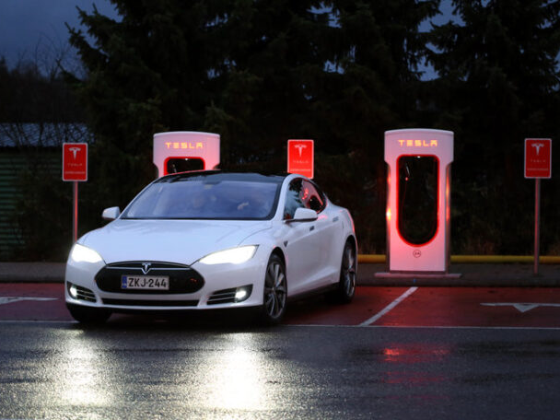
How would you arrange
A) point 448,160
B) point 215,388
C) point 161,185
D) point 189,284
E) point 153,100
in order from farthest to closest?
point 153,100 > point 448,160 > point 161,185 > point 189,284 > point 215,388

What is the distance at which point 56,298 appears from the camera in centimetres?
1332

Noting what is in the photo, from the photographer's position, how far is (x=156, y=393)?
6.63m

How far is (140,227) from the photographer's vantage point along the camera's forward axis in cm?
1058

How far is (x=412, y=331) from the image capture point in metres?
10.0

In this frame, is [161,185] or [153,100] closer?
[161,185]

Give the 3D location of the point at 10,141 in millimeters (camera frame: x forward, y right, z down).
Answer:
(28208, -7686, -1958)

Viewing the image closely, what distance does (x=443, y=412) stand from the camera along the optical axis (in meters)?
6.08

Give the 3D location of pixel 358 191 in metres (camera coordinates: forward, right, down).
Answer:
(24.08, 1.91, -0.46)

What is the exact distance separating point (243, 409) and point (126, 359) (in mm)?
2269

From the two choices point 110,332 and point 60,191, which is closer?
point 110,332

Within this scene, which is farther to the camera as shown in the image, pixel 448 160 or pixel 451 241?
pixel 451 241

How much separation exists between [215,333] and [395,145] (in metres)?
6.93

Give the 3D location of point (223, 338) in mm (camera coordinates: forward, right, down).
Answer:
(9361, -535, 1213)

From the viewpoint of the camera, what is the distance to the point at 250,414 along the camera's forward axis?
234 inches

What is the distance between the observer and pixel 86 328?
1013 cm

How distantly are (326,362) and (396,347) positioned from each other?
1.08 m

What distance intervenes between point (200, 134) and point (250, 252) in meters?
7.75

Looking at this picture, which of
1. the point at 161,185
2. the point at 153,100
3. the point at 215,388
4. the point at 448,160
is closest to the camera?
the point at 215,388

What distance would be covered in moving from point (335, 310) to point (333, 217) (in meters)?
1.27

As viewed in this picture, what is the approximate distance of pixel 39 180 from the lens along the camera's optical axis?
22660mm

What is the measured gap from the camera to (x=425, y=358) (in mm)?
8166

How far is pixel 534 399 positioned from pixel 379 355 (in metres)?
2.03
